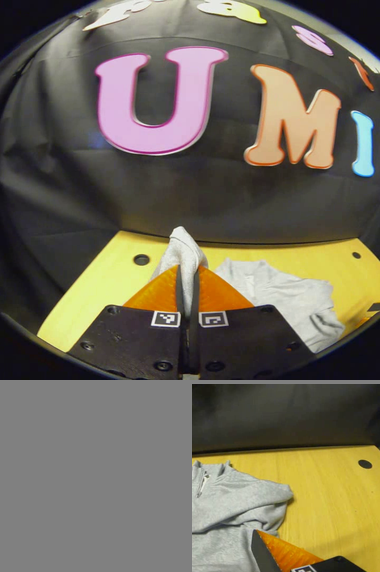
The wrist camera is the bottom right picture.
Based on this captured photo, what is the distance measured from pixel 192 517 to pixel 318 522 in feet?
0.924

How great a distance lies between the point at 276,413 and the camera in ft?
1.644

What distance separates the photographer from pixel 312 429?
560 mm

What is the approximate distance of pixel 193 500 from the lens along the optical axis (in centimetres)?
35.3

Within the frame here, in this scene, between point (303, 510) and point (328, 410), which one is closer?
point (303, 510)

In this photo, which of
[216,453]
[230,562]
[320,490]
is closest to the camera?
[230,562]

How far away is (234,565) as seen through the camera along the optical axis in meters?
0.233

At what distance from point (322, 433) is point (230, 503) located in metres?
0.438

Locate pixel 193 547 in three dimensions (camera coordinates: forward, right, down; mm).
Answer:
(243, -157, 157)

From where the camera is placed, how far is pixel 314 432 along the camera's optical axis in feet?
1.867

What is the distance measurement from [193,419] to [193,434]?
0.210 feet

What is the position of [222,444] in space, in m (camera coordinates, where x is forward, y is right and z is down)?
(0.549, -0.229, -0.143)

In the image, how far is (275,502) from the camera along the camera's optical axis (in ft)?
1.090

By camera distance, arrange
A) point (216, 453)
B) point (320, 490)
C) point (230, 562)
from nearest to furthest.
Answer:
point (230, 562), point (320, 490), point (216, 453)

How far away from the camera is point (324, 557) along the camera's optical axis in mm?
271

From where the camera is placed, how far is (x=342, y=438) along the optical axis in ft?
1.986

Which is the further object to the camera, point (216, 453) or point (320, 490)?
point (216, 453)

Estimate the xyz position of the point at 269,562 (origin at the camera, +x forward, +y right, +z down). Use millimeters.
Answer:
(104, -5, 70)

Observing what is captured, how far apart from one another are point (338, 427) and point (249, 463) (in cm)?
37.3

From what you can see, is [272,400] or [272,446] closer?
[272,400]

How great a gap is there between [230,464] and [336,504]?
0.372 meters

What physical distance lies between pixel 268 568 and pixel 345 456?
554 millimetres

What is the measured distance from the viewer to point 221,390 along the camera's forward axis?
41.0 centimetres
